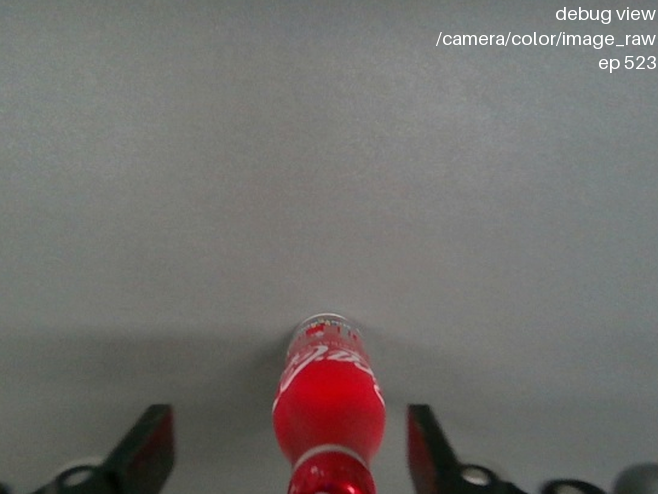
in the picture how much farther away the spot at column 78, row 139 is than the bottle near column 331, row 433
13.6 cm.
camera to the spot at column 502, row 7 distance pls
30.9 cm.
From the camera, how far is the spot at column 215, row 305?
31.5 cm.
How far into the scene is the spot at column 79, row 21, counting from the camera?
30.2 cm.
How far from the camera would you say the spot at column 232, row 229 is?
31.3 cm.
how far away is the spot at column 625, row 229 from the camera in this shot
32.0 cm.
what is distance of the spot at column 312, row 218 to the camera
31.4 cm.
